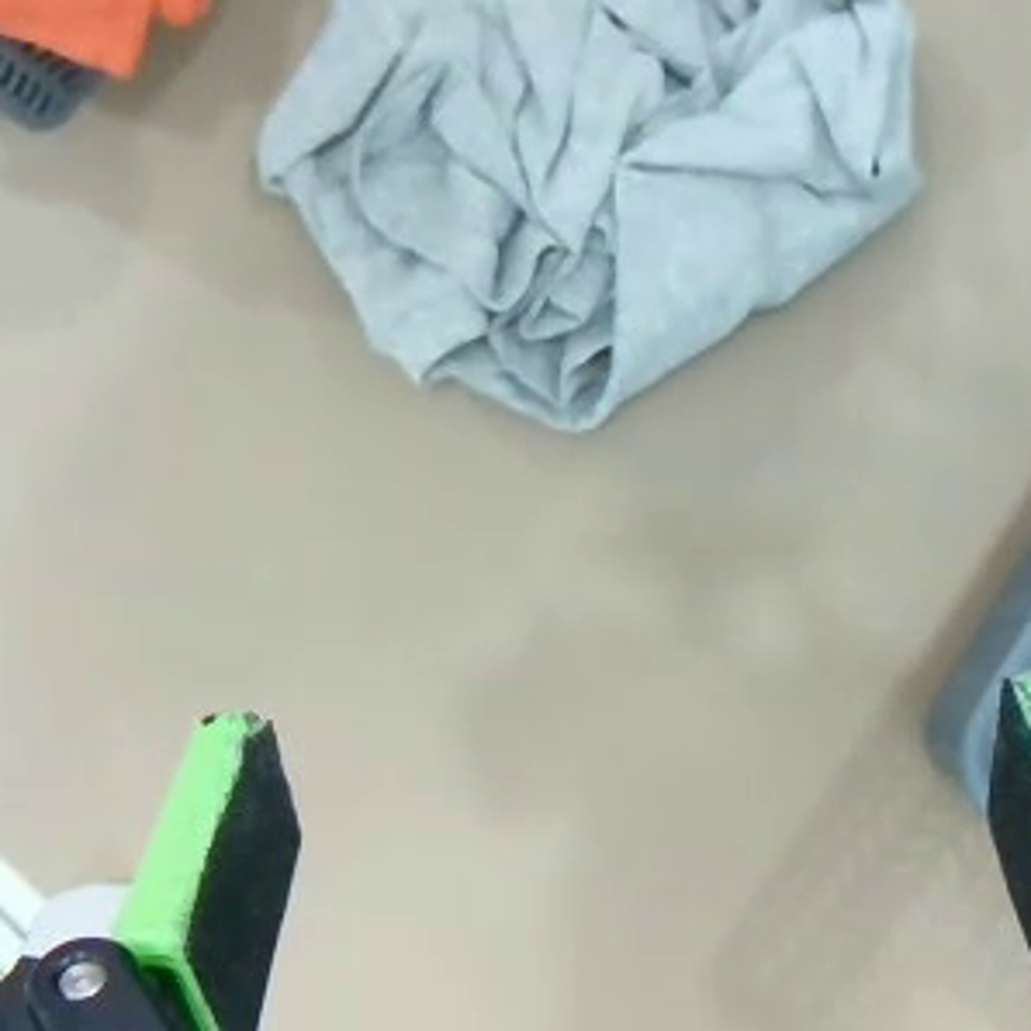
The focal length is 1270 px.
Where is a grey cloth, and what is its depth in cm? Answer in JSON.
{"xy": [558, 167], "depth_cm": 46.8}
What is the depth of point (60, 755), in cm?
46.6
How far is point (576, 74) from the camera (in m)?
0.487
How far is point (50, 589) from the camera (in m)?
0.480
